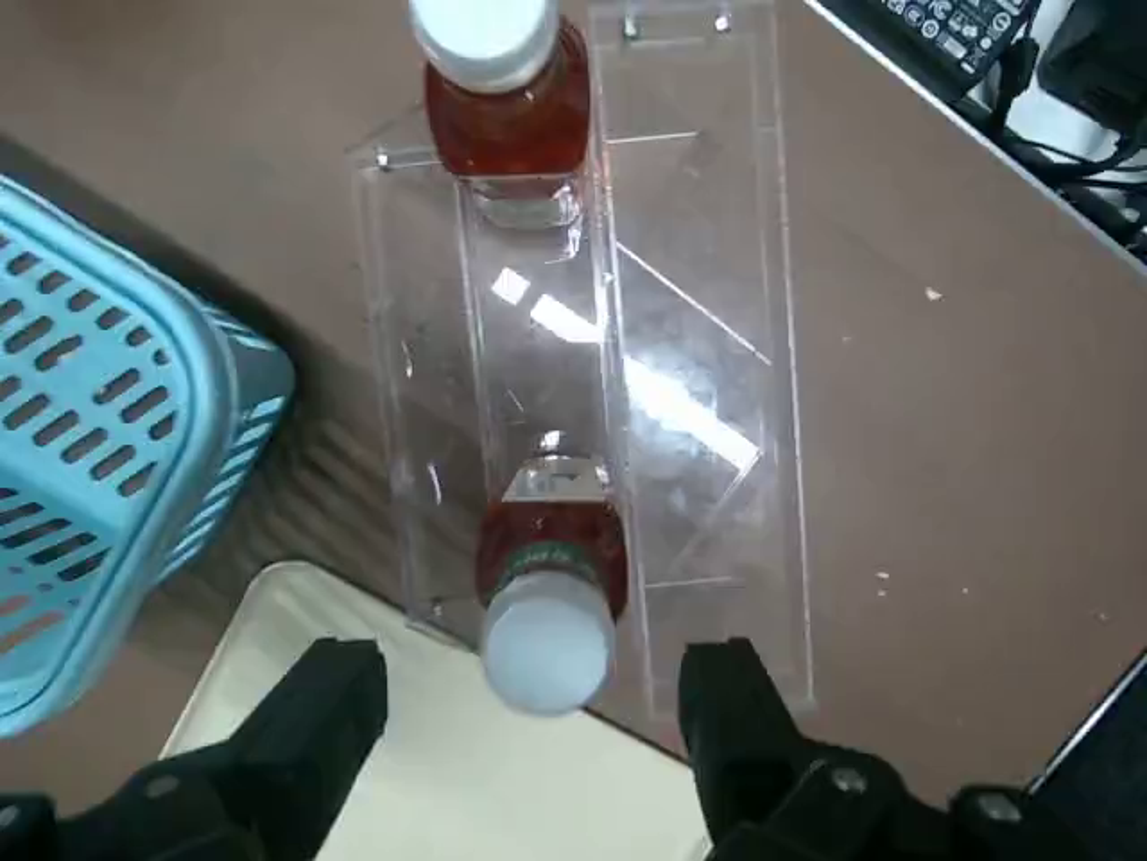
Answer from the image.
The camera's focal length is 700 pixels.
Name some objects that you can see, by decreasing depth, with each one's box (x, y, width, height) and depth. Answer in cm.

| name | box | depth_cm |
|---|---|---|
| cream plastic tray | [165, 561, 543, 300] | 50.4 |
| light blue plastic basket | [0, 178, 294, 557] | 47.0 |
| bottle with white cap | [477, 450, 150, 266] | 22.9 |
| bottle with white cap | [409, 0, 182, 230] | 22.4 |

